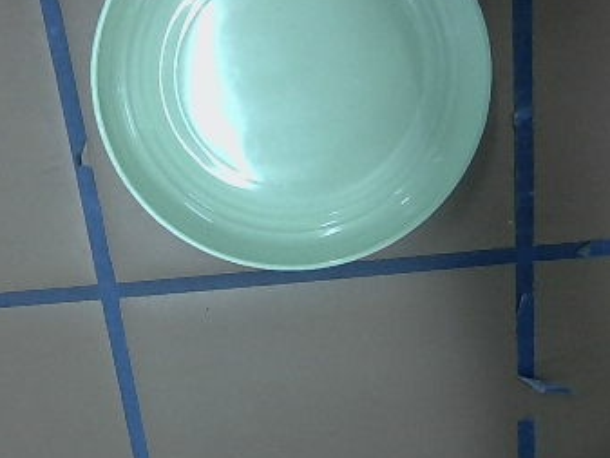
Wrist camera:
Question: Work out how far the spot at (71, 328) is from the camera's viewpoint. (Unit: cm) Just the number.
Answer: 50.2

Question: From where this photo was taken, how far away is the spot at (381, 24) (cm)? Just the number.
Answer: 42.5

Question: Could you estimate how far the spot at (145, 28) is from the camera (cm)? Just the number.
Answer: 42.2

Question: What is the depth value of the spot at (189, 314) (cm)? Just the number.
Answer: 49.9

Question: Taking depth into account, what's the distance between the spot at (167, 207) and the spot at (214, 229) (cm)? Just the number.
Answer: 2.9

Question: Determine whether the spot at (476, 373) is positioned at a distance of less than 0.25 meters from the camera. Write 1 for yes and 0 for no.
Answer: 0

